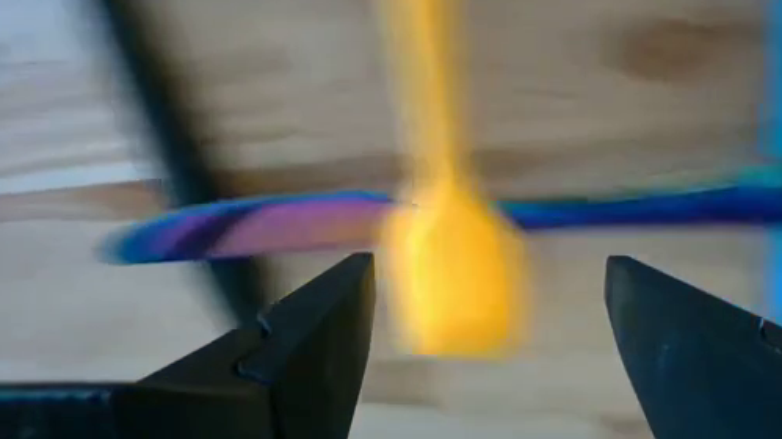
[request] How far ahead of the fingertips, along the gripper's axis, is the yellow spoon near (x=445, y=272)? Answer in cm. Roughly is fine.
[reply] ~4 cm
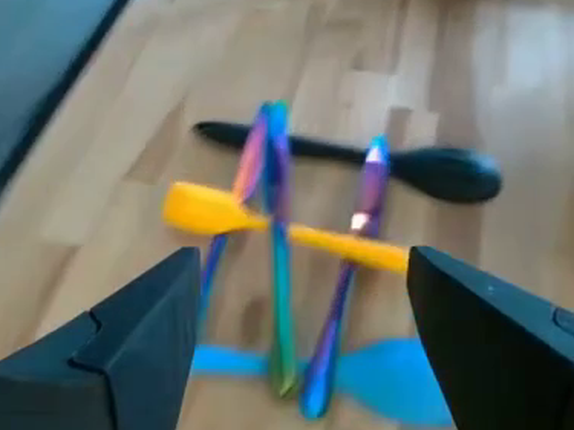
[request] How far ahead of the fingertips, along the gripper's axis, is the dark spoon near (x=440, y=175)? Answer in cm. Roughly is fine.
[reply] ~28 cm
